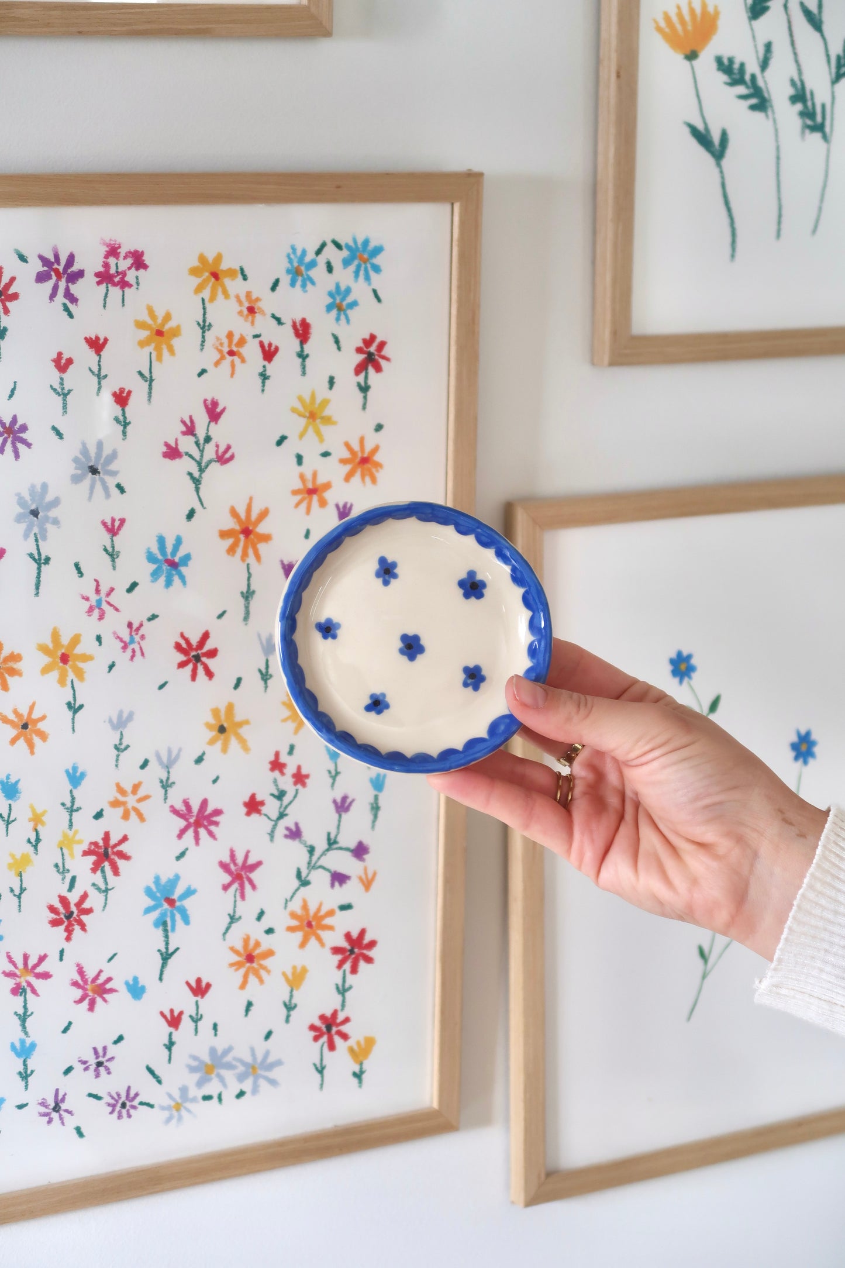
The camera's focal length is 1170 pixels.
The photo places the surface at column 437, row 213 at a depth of 45 cm.
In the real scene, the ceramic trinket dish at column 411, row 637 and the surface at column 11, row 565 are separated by 15 cm, point to point.
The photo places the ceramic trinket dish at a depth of 43 cm.
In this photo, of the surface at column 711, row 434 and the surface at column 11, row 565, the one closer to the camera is the surface at column 11, row 565.
